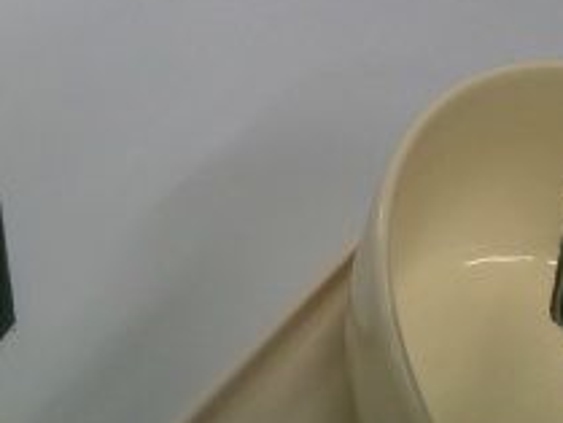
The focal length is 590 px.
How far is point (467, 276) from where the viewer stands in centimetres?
17.7

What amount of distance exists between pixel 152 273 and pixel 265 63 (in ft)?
0.289

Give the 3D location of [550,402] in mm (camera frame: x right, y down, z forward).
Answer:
(70, 50, 165)

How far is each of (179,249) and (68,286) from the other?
0.031m

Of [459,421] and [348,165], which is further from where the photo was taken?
[348,165]

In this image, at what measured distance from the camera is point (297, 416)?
0.145 metres

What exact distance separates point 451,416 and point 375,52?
0.128 m

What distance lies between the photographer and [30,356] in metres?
0.139

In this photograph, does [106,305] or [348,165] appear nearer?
[106,305]

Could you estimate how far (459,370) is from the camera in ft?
0.532

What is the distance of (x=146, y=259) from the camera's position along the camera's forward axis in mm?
158

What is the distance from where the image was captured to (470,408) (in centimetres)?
15.8

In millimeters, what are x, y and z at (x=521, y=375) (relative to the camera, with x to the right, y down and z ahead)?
(64, 44, 166)

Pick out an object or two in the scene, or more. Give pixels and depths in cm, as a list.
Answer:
- bowl [461,297]: 17.3 cm

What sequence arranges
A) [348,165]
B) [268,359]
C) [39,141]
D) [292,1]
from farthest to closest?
[292,1]
[348,165]
[39,141]
[268,359]

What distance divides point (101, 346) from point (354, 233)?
0.079 meters

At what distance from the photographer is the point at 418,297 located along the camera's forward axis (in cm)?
17.0

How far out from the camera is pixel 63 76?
7.09 inches
